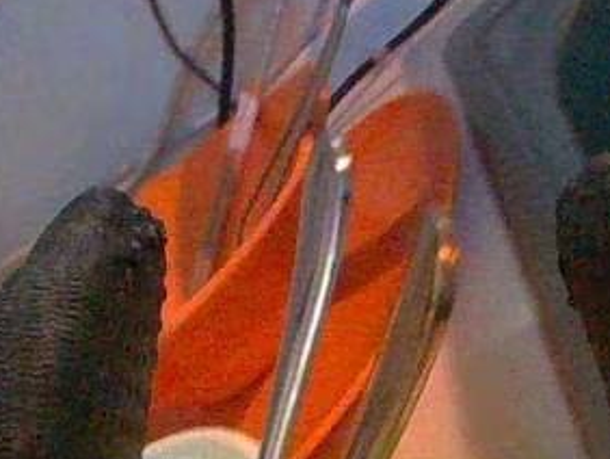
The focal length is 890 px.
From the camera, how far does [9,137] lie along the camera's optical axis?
1.743 ft

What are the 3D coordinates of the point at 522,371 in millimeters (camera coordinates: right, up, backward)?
(58, -38, -235)

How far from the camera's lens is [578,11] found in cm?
36.1

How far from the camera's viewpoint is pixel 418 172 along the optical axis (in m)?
0.347

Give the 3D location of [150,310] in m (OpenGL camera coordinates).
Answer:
(-0.017, -0.009, -0.097)

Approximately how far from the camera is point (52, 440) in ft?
0.225

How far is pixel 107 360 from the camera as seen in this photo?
8.1 centimetres

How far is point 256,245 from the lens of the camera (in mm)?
287

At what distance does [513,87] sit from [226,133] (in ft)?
0.452

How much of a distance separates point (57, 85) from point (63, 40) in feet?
0.096

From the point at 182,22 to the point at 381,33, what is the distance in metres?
0.112

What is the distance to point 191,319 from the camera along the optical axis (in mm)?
281

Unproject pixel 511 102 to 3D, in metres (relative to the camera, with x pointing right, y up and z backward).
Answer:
(0.083, 0.051, -0.346)

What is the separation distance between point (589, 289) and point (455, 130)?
261 millimetres

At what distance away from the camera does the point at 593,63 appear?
1.155ft

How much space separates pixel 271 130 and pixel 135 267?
0.299 metres

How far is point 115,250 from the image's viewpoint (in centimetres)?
8.9
